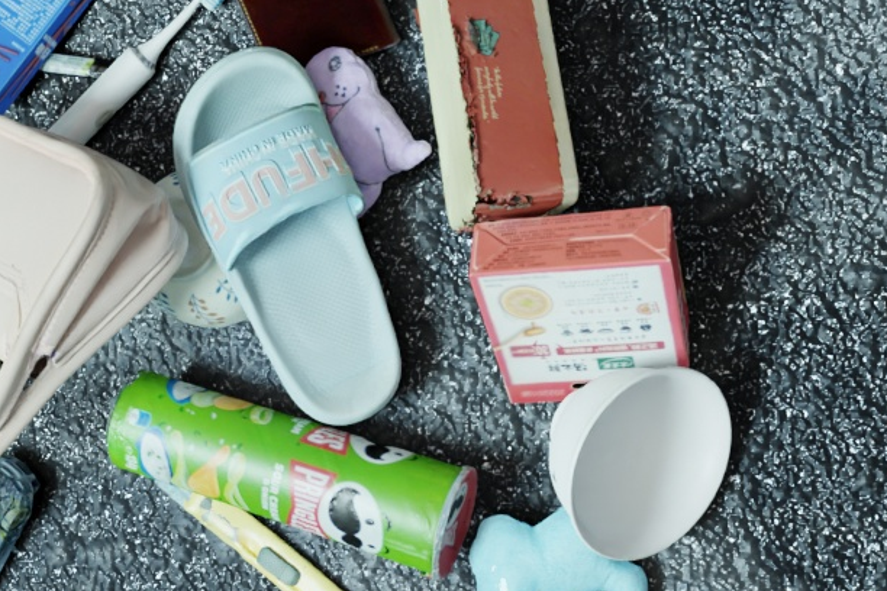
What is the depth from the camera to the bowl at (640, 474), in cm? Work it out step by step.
Edge pixels: (636, 368), (636, 560)
Physical size parallel to the image plane ≈ 11.2 cm
Size in the image = 560 − 368 = 192 px
Focal length ≈ 1330 px
Distance from the camera = focal length × physical size / size in the image = 1330 × 11.2 / 192 = 77.6 cm
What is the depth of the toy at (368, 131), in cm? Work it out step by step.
Edge pixels: (319, 51), (375, 203)
Physical size parallel to the image plane ≈ 10.7 cm
Size in the image = √((375 − 319)² + (203 − 51)²) = 162 px
Distance from the camera = focal length × physical size / size in the image = 1330 × 10.7 / 162 = 87.8 cm
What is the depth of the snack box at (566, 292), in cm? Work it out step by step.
Edge pixels: (476, 302), (685, 302)
Physical size parallel to the image plane ≈ 12.4 cm
Size in the image = 685 − 476 = 209 px
Distance from the camera = focal length × physical size / size in the image = 1330 × 12.4 / 209 = 78.9 cm
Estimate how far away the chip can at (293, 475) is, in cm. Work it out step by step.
Edge pixels: (113, 412), (469, 527)
Physical size parallel to the image plane ≈ 24.0 cm
Size in the image = √((469 − 113)² + (527 − 412)²) = 374 px
Distance from the camera = focal length × physical size / size in the image = 1330 × 24.0 / 374 = 85.3 cm
